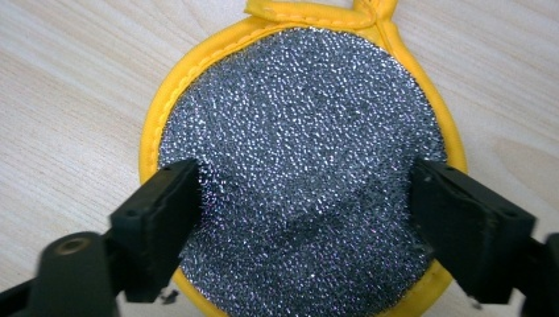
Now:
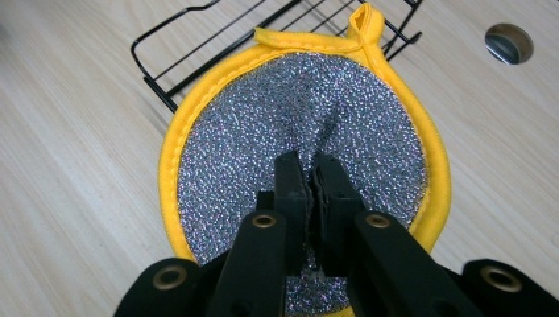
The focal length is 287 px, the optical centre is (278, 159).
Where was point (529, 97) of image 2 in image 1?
out of view
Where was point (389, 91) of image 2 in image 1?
moved
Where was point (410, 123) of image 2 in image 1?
moved
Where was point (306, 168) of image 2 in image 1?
moved
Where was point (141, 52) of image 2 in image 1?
out of view
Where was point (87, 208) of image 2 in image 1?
out of view
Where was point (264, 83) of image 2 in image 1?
moved
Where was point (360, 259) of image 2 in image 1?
on the gripper
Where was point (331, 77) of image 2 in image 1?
moved
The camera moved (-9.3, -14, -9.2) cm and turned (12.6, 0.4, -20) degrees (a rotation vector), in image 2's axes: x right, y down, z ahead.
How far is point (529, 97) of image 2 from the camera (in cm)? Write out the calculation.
In image 1: out of view, so can't triangulate
Depth by eye ≈ 27.9 cm
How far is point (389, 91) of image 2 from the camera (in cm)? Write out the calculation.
In image 1: it moved, so can't triangulate
Depth by eye ≈ 13.0 cm
